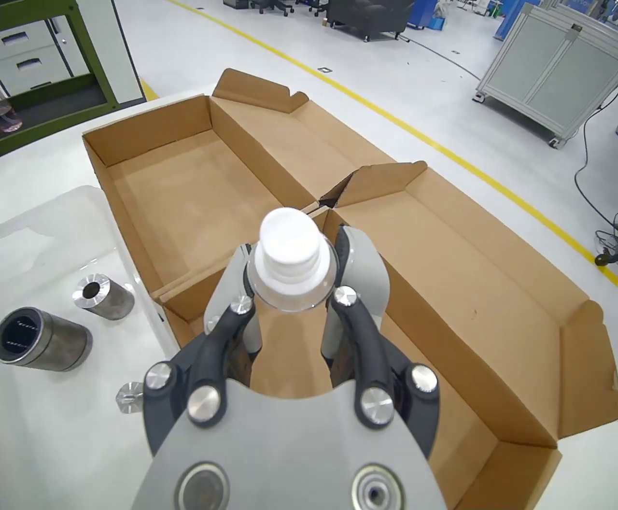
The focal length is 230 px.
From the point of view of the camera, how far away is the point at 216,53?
2.169 metres

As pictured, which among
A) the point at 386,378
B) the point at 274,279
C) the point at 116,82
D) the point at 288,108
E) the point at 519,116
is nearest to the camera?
the point at 386,378

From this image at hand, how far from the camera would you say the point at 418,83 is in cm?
229.3

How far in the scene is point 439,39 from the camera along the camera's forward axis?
11.604 feet

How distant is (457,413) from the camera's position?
23.7 cm

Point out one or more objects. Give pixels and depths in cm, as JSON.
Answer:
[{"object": "smaller metal cylinder", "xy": [103, 295], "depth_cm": 23.3}, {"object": "dark bearing sleeve", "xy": [43, 340], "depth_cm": 19.4}, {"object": "white stepped plastic plug", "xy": [287, 236], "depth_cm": 8.4}]

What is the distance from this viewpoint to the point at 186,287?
0.224 metres

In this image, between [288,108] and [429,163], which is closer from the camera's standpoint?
[288,108]

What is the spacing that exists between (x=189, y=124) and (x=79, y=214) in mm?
262

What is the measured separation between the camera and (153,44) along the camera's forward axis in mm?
2199

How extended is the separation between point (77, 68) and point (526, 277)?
219.1 cm

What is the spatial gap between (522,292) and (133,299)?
0.543 metres

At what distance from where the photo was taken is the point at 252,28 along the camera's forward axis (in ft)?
8.814

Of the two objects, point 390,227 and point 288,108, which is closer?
point 390,227

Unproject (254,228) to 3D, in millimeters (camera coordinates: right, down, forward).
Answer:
(-67, -28, 345)

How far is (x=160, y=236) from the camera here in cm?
32.5

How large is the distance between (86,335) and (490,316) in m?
0.464

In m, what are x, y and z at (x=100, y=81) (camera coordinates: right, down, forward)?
(-0.637, -0.537, 0.695)
